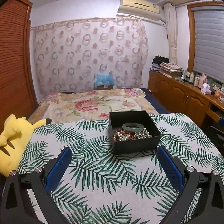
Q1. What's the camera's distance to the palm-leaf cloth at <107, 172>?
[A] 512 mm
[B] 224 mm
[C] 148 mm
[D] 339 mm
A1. B

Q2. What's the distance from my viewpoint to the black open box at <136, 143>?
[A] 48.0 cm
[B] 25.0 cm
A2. B

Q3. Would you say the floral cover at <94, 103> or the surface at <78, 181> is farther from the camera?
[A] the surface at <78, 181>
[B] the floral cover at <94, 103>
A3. B

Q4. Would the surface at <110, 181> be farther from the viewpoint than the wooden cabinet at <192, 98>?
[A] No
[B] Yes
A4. A

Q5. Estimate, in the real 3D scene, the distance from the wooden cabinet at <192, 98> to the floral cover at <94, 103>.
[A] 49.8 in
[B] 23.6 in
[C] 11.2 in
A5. A

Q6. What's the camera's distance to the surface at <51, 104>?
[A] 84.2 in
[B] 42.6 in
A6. B

